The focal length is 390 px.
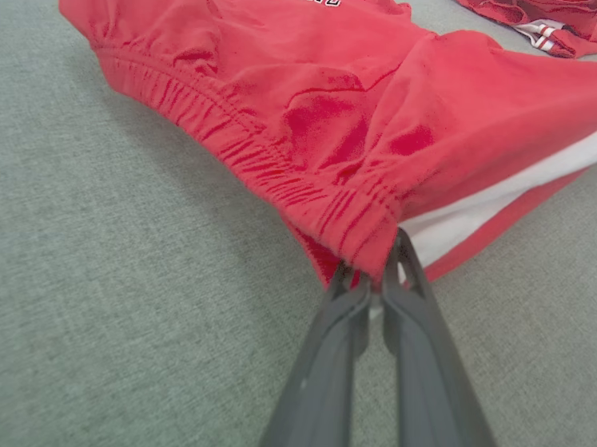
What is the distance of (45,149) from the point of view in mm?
176

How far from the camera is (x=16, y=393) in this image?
121 mm

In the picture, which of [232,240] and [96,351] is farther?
[232,240]

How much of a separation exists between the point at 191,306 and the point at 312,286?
4.4cm

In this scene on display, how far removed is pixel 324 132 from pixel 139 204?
0.262ft

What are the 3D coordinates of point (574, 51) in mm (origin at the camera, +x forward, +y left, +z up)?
(347, -277, 177)

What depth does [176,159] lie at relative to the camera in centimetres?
18.2

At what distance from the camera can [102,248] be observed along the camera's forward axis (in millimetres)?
151

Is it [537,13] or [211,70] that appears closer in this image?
[211,70]

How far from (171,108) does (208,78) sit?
0.019m

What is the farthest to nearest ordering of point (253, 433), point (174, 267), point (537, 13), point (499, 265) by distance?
point (537, 13), point (499, 265), point (174, 267), point (253, 433)

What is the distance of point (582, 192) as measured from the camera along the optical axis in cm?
22.0

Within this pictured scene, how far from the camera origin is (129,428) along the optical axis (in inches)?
4.67

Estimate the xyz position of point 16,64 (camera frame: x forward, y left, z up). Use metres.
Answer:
(0.214, 0.138, 0.079)

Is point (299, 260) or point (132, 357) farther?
point (299, 260)

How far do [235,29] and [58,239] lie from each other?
0.125m

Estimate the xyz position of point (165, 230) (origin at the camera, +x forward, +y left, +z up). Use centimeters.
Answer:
(15.9, 4.9, -0.2)

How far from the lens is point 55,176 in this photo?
16.8 cm

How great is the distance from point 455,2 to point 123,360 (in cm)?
48.2

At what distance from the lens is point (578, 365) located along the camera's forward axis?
152 millimetres

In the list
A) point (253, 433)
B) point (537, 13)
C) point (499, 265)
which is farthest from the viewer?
point (537, 13)

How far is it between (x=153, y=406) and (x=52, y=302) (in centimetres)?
4.8

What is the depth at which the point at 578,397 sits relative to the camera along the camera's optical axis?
144 millimetres
